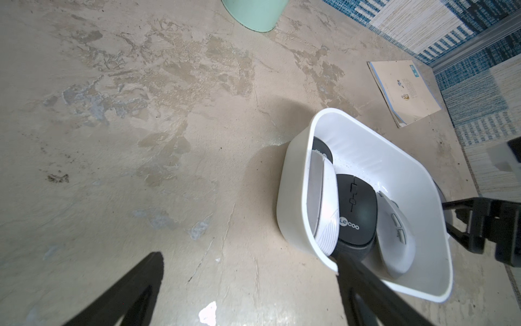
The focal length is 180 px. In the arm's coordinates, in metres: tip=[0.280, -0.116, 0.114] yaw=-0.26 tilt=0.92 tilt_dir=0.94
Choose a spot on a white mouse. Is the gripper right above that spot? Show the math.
White mouse: at (397, 243)
Spot straight below the gripper: (209, 249)
Offset right in the image: about 0.229 m
Offset up in the image: about 0.001 m
Image right, in the arm's axes = (cos(yaw), sin(yaw)) = (cos(-0.26), sin(-0.26)) = (0.966, -0.257)
Image up, in the arm's axes = (-sin(yaw), cos(yaw)) = (0.257, 0.966)
Move = offset right * image right + offset up * image up = 0.229 * (0.966, -0.257) + 0.001 * (0.257, 0.966) = (0.221, -0.058) m
New position = tip + move = (0.280, -0.116) + (0.221, -0.058) = (0.501, -0.174) m
Length of the move = sqrt(0.221^2 + (-0.058)^2) = 0.228 m
Lined up (within 0.02 m)? 0.228 >= 0.02, so no
